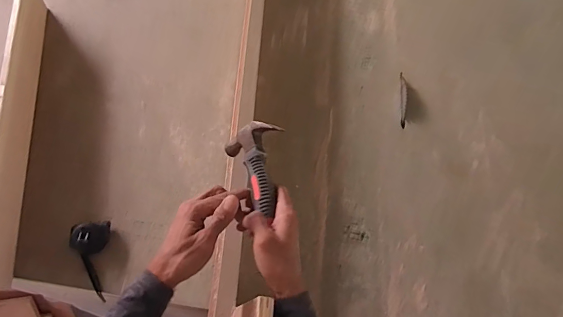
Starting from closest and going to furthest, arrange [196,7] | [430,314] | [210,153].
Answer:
[430,314] < [210,153] < [196,7]

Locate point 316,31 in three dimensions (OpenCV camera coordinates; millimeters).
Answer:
(83, -318, 980)

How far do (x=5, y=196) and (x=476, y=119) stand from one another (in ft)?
3.218

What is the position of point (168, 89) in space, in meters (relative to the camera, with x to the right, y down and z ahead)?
(-0.271, -0.164, 0.874)

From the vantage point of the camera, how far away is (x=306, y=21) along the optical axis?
98.9 cm

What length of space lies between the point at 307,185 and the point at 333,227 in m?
0.098

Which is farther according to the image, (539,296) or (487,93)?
(487,93)

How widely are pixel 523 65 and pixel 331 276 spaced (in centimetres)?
72.7

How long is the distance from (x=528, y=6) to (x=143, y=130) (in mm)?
1084

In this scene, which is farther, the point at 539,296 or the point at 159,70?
the point at 159,70

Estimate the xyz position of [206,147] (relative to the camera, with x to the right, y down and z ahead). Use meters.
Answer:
(-0.163, -0.024, 0.795)

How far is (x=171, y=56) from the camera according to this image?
92.0cm

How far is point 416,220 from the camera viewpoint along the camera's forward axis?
0.777 metres

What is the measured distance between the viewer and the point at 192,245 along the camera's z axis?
0.427m

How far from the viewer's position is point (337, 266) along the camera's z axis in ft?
2.341

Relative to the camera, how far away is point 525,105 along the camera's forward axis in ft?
3.091

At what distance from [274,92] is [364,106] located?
0.204 metres

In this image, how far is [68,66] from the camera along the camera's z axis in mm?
837

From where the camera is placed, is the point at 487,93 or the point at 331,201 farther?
the point at 487,93

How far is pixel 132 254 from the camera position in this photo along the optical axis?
682mm

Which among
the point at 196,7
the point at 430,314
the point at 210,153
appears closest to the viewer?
the point at 430,314

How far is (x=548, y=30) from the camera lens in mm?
1104

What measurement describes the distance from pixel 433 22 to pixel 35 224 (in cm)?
104.5
